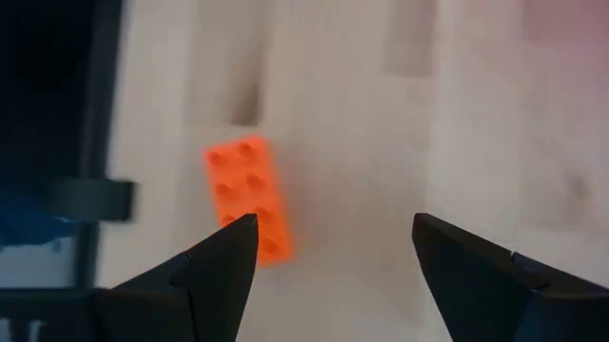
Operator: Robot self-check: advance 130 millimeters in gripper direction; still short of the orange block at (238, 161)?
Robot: nope
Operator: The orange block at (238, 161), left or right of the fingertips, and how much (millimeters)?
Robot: left 45 millimeters
